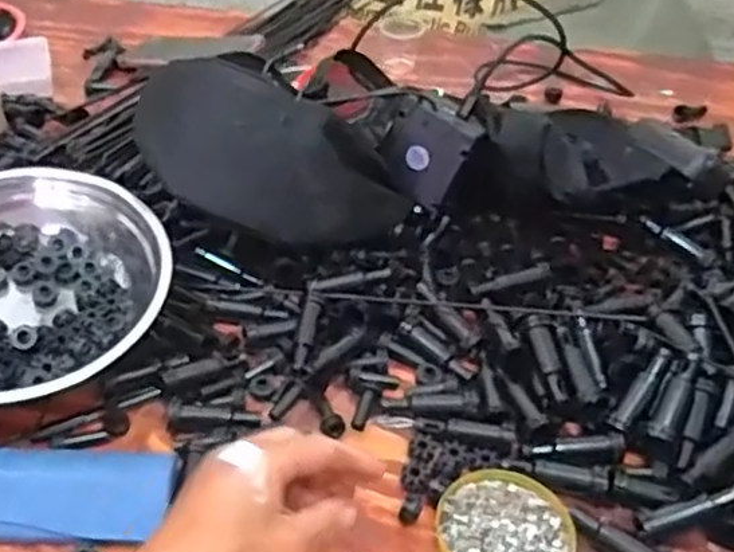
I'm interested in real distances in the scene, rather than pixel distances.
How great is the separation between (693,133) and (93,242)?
60.7 cm

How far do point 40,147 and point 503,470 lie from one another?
0.551m

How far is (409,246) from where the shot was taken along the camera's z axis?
71.7 cm

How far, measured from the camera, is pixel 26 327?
58.8 cm

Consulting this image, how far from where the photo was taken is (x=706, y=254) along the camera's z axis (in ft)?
2.380

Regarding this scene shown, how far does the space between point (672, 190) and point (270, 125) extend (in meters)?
0.367

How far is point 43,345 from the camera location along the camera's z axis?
58.5 cm

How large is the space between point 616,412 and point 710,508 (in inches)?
3.21

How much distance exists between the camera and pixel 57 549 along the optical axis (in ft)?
1.688

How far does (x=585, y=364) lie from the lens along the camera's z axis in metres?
0.615

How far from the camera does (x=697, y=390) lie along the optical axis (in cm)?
59.1

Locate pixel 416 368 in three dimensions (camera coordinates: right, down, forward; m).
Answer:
(0.035, 0.071, 0.630)

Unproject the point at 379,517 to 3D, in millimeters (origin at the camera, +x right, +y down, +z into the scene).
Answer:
(5, 159, 539)

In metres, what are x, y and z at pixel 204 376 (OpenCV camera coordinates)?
(-0.122, 0.074, 0.592)

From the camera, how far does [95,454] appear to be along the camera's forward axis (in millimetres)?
554

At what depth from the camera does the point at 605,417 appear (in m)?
0.582
